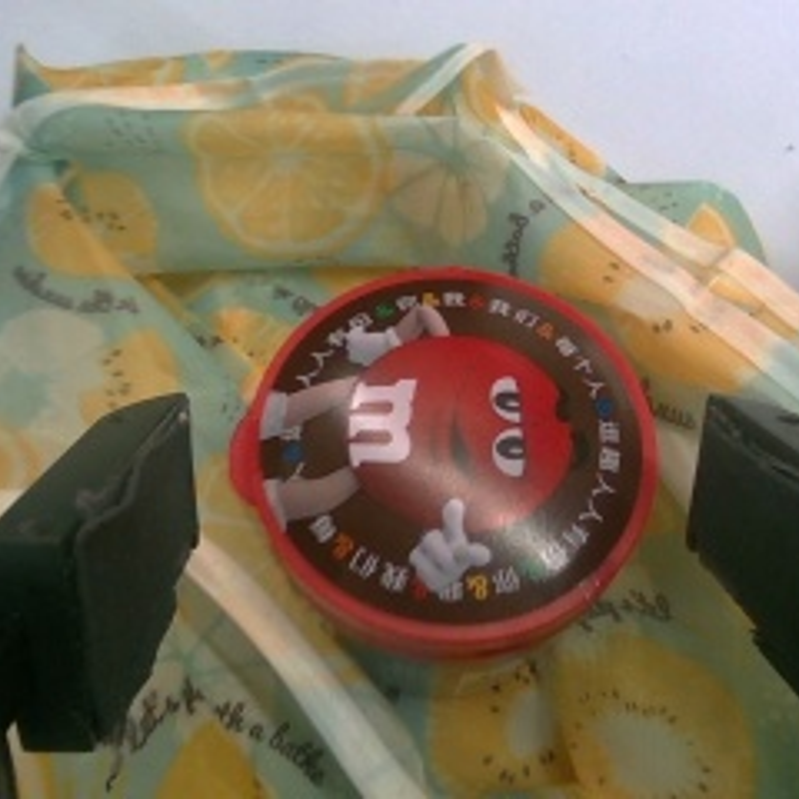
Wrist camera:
Someone facing the camera is told to glance toward the cloth @ 214,184. With 12 o'clock straight ahead, should they glance nearer 3 o'clock or 9 o'clock?
Answer: 3 o'clock
Drag the cloth @ 214,184 horizontally toward the nearest side edge of the frame. Which of its sides is at the back, right or left?
Answer: Right
